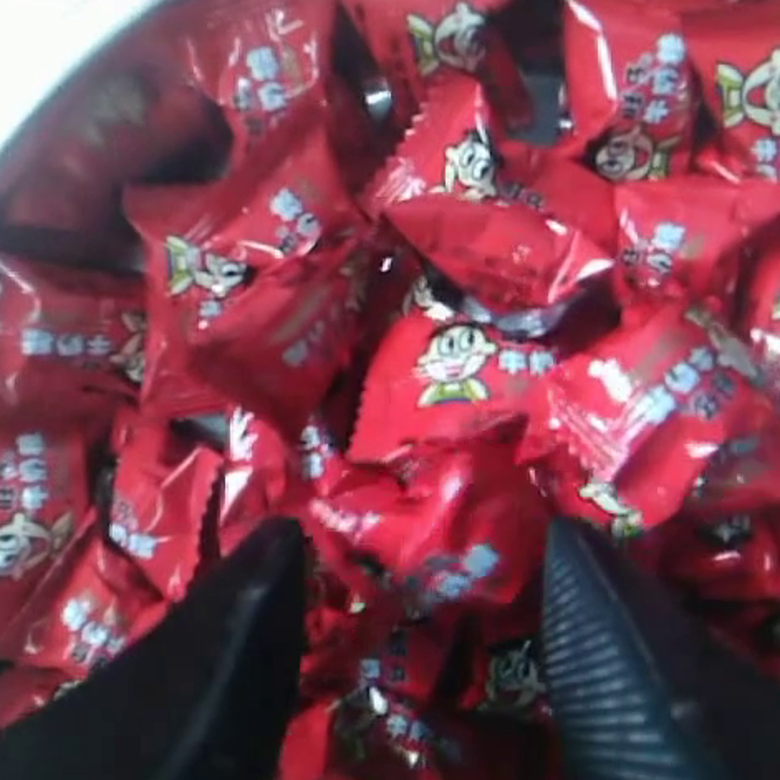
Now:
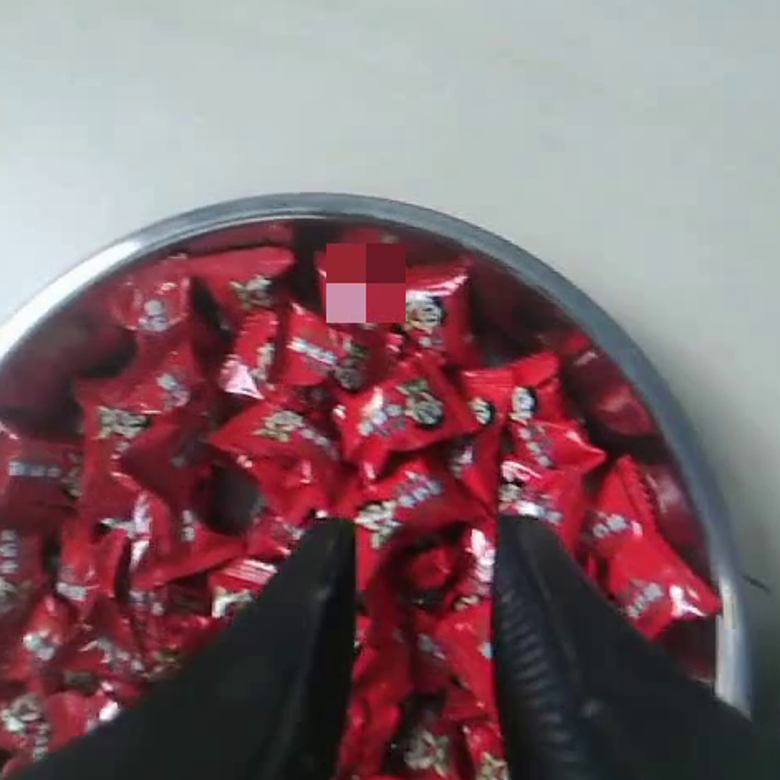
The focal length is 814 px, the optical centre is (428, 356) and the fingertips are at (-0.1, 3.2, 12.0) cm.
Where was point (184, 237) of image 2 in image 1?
out of view
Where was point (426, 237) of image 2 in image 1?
out of view
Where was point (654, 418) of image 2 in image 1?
out of view
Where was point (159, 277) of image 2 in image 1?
[274, 4]
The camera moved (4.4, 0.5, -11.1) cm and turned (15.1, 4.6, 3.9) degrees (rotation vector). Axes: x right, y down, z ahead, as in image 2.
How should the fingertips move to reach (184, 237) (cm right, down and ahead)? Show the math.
Match in image 1: out of view, so can't triangulate
Depth ≈ 24.7 cm
Right of the camera = (x - centre x) × depth / focal length = (184 - 428) × 24.7 / 814 = -7.4 cm
Down from the camera = (y - centre y) × depth / focal length = (237 - 356) × 24.7 / 814 = -3.6 cm
From the fingertips = (right, down, depth) - fingertips = (-7.4, -3.6, 24.7) - (-0.1, 3.2, 12.0) = (-7.3, -6.8, 12.7) cm
Is that point where the fingertips would close? no
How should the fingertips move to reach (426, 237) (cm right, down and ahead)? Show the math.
Match in image 1: out of view, so can't triangulate
Depth ≈ 24.2 cm
Right of the camera = (x - centre x) × depth / focal length = (426 - 428) × 24.2 / 814 = -0.1 cm
Down from the camera = (y - centre y) × depth / focal length = (237 - 356) × 24.2 / 814 = -3.5 cm
From the fingertips = (right, down, depth) - fingertips = (-0.1, -3.5, 24.2) - (-0.1, 3.2, 12.0) = (0.0, -6.7, 12.2) cm
Is that point where the fingertips would close? no
